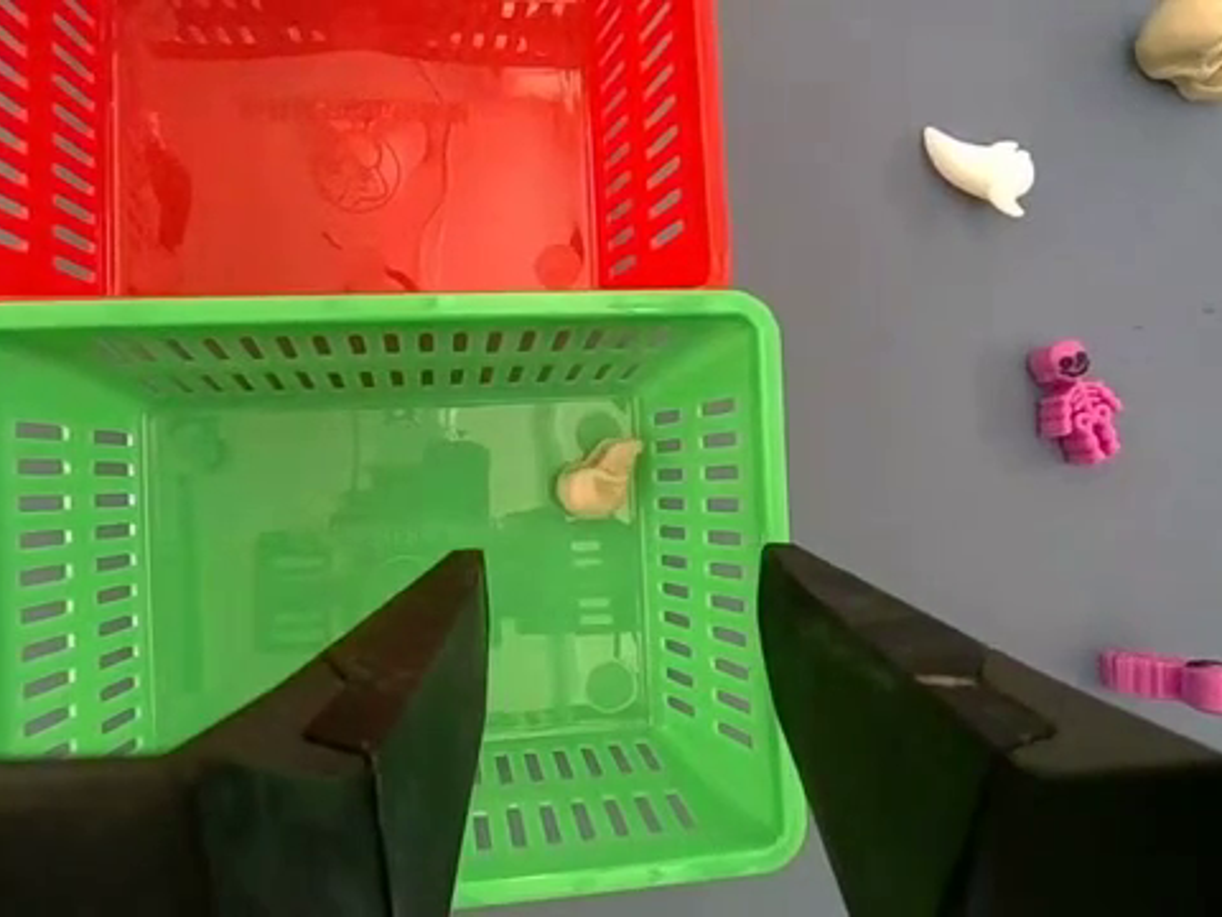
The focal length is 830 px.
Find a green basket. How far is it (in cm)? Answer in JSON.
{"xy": [230, 457], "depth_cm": 20.3}
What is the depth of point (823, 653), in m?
0.085
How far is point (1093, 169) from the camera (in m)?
0.244
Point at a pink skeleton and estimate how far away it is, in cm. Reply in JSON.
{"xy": [1080, 408], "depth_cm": 22.6}
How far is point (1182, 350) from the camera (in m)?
0.244
